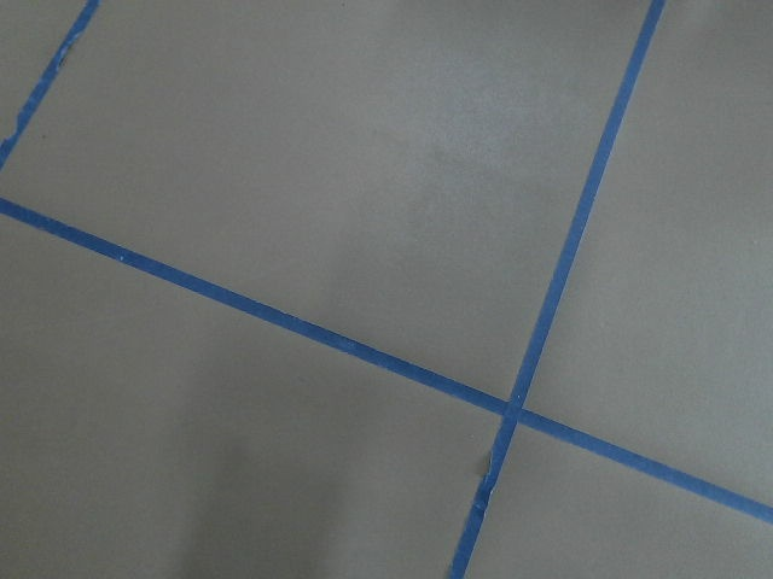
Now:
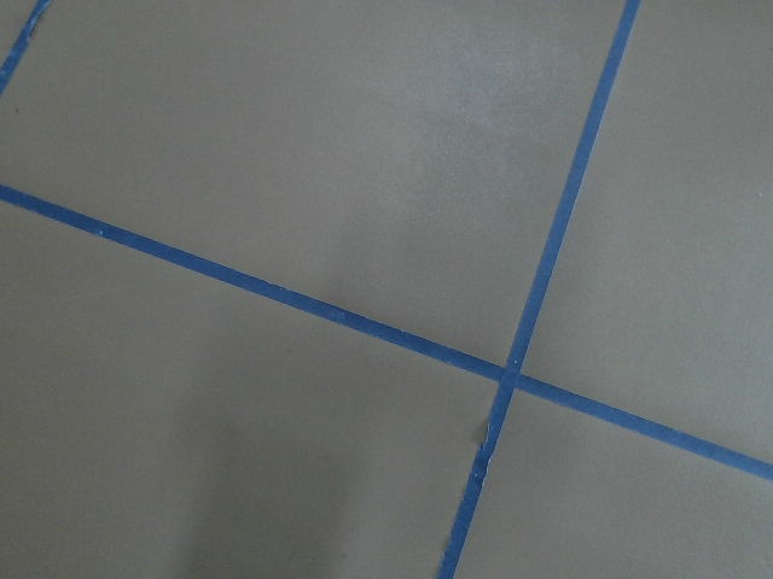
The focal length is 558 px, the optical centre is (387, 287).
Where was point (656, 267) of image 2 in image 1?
[655, 309]
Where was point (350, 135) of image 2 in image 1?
[366, 172]
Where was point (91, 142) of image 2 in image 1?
[115, 170]
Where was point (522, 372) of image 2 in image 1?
[525, 407]
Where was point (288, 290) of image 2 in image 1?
[300, 319]
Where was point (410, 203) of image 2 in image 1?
[421, 239]
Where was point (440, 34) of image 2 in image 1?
[454, 78]
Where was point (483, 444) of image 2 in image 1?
[486, 476]
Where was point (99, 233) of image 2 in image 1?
[120, 258]
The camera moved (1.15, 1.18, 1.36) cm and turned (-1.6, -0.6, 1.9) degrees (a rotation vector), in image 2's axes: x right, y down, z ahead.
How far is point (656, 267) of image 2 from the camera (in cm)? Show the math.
Match in image 1: (655, 309)
Lens distortion: small
With the camera's turn undone = (655, 309) rotated by (1.6, 0.6, -1.9) degrees = (662, 284)
Shift in y = 284 - 267 = 17 px
Pixels from centre = 284 - 287 = -3 px
Depth = (focal length * move down - pixels from centre * move ahead) / shift = (558 * 1.18 - (-3) * 1.36) / 17 = (658.44 - (-4.08)) / 17 = 662.52 / 17 = 39.0 cm
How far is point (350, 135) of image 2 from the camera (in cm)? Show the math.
Match in image 1: (366, 172)
Lens distortion: small
With the camera's turn undone = (366, 172) rotated by (1.6, 0.6, -1.9) degrees = (368, 156)
Shift in y = 156 - 135 = 21 px
Pixels from centre = 156 - 287 = -131 px
Depth = (focal length * move down - pixels from centre * move ahead) / shift = (558 * 1.18 - (-131) * 1.36) / 21 = (658.44 - (-178.16)) / 21 = 836.6 / 21 = 39.8 cm
